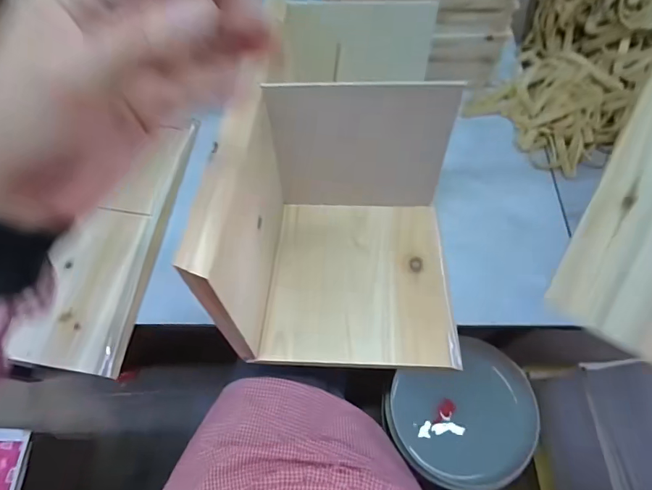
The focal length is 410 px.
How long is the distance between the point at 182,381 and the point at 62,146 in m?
1.03

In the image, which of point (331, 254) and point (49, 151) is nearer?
point (49, 151)

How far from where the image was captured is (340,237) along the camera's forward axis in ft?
1.71

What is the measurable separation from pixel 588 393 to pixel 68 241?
74.6 centimetres

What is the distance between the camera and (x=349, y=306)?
478 millimetres

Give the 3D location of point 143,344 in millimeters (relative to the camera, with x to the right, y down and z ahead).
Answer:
(-490, 268, 1115)

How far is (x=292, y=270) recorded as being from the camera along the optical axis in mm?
499

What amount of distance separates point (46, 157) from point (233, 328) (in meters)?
0.23

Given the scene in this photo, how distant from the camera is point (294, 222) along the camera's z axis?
1.731ft

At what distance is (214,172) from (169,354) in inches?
36.63

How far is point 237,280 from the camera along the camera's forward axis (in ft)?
1.19

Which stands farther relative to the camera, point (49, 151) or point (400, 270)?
point (400, 270)

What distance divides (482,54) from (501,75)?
0.266 ft

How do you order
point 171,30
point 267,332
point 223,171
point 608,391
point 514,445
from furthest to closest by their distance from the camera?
point 514,445 > point 608,391 > point 267,332 > point 223,171 > point 171,30

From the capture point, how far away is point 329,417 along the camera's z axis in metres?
0.56

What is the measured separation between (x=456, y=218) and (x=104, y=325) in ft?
1.45

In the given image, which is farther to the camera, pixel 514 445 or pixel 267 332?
pixel 514 445

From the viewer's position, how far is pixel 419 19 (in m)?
0.47

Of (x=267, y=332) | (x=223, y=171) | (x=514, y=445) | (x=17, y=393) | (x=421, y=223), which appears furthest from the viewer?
(x=17, y=393)

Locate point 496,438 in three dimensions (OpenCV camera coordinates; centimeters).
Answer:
(33.4, 37.8, 81.1)

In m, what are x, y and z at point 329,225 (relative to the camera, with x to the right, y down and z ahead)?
(0.005, -0.024, 0.527)

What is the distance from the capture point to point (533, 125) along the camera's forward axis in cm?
57.6

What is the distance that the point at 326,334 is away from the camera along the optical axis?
1.522 feet
